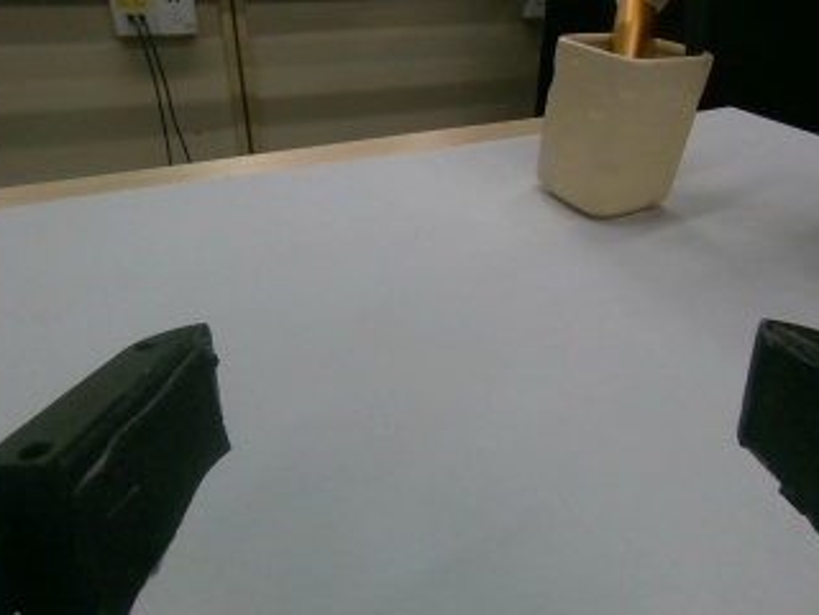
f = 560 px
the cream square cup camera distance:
344 millimeters.
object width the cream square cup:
98 millimeters.
